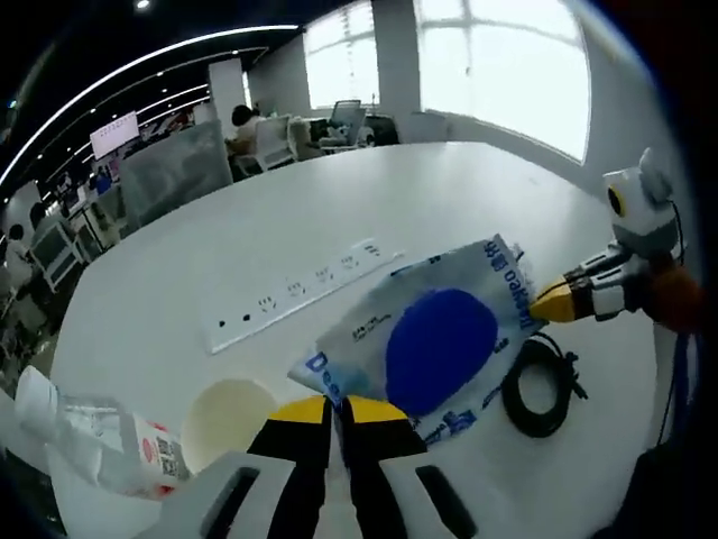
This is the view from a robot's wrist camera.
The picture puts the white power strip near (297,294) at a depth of 31 centimetres.
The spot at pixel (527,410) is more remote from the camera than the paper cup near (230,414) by 2 centimetres.
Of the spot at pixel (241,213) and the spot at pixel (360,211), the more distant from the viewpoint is the spot at pixel (241,213).
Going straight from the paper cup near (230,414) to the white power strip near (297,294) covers 19 centimetres.
